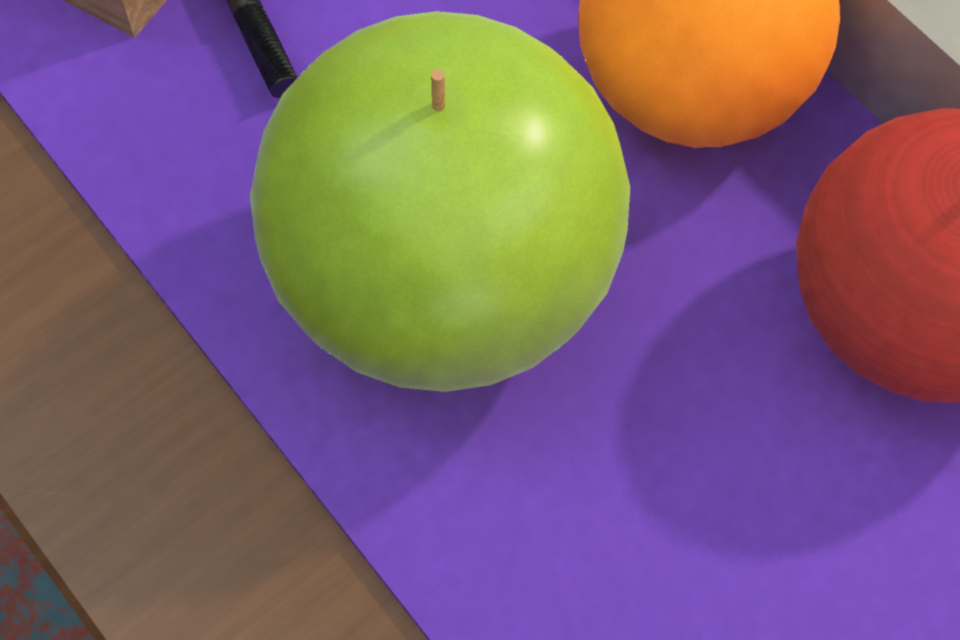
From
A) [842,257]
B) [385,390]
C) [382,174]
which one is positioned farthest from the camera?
[385,390]

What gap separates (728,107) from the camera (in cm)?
33.4

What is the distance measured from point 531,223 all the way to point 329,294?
0.042 meters

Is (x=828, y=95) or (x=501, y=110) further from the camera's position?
(x=828, y=95)

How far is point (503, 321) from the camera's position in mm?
292

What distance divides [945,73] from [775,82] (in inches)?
1.65

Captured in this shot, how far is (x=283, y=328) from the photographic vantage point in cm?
34.7

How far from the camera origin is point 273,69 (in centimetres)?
36.6

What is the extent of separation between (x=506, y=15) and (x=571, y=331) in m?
0.111

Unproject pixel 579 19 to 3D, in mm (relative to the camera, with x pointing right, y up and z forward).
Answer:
(23, 70, 353)

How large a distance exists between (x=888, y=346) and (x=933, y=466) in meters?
0.042

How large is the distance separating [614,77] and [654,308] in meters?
0.054

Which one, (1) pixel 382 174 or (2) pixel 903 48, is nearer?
(1) pixel 382 174

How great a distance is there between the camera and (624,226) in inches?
12.19

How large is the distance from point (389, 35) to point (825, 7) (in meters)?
0.100

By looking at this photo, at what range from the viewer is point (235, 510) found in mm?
331

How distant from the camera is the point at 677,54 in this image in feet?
1.075

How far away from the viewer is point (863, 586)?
32.2cm

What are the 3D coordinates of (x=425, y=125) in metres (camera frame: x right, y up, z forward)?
(-0.010, 0.037, 0.285)

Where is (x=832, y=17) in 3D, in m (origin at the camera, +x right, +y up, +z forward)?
(0.078, 0.067, 0.337)

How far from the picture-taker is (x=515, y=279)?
0.288 meters

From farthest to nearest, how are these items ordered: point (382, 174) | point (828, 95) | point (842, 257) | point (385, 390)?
point (828, 95) > point (385, 390) > point (842, 257) > point (382, 174)
